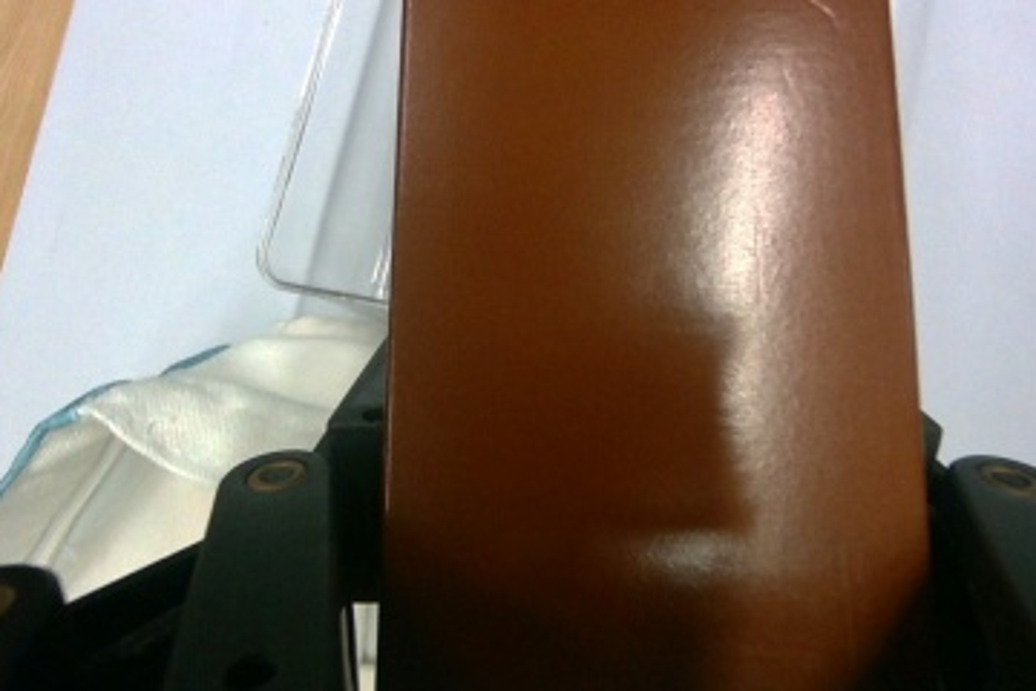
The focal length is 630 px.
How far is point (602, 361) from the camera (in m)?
0.071
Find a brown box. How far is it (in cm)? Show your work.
Position in the image: (648, 332)
Edge pixels: (392, 345), (913, 345)
Span in pixels = 913 − 392 = 521 px
Real span ≈ 6.0 cm
Depth = focal length × real span ÷ span in pixels = 630 × 6.0 ÷ 521 = 7.3 cm
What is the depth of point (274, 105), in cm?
27.7
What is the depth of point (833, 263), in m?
0.071
